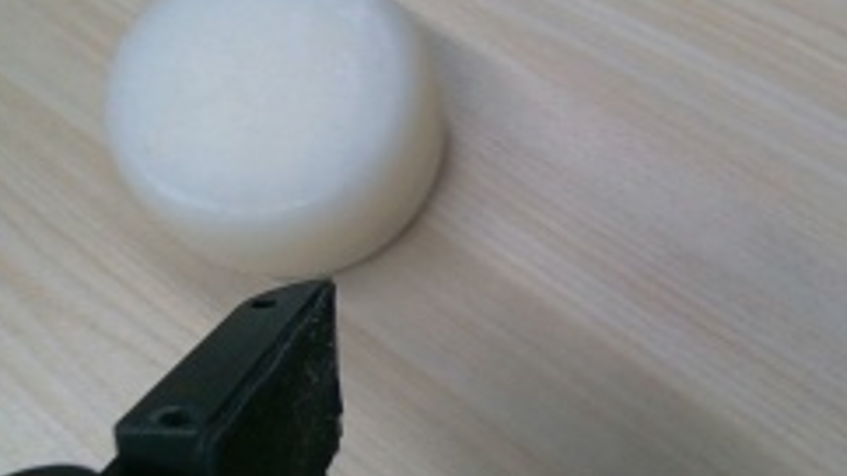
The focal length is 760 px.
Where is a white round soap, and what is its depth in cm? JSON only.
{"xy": [274, 110], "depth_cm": 14.4}
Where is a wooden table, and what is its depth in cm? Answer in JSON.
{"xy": [834, 61], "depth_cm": 17.9}
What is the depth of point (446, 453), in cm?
16.0
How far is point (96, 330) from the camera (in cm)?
17.3
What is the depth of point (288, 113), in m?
0.144
